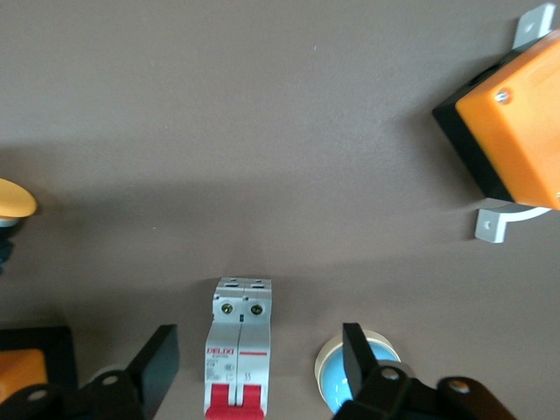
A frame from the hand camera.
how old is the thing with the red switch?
can't tell from a photo
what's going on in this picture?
a gripper's dark fingers reach in over a grey surface with a white and red circuit breaker, a round blue-topped item and some orange and black parts around the edges.
Which is farther from the spot the photo was taken from, the spot at (542, 402) or the spot at (58, 349)? Tell me briefly.
The spot at (542, 402) is the farther one.
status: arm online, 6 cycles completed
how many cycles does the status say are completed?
it says 6 cycles are completed.
how far away is the spot at (511, 124) from the camera in this shot
A rough figure will do. Tell me briefly.
7 inches from the camera.
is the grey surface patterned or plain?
mostly plain
Find the distance between the circuit breaker seen at (239, 348) and the camera. A rough figure will do. Tell me briefly.
Its depth is about 7 inches.
